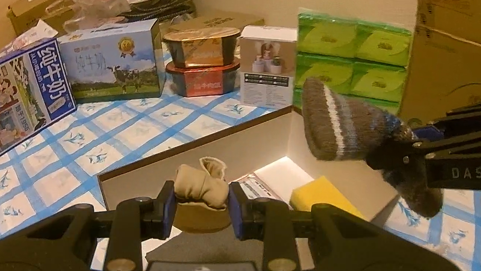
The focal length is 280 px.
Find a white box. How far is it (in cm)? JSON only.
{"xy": [267, 70], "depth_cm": 62.6}
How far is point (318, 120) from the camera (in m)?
0.178
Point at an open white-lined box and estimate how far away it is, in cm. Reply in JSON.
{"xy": [161, 170], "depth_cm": 38.4}
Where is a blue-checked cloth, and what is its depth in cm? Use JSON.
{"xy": [38, 166], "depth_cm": 53.6}
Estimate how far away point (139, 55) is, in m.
0.704
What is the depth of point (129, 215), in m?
0.089
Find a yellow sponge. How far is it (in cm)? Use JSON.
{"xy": [324, 194], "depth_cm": 38.2}
